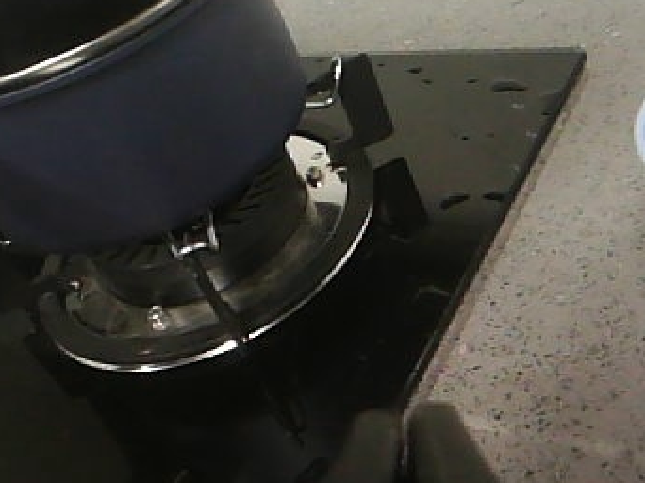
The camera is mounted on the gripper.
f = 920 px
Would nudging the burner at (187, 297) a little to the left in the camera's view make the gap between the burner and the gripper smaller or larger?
larger
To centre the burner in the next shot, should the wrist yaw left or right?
left
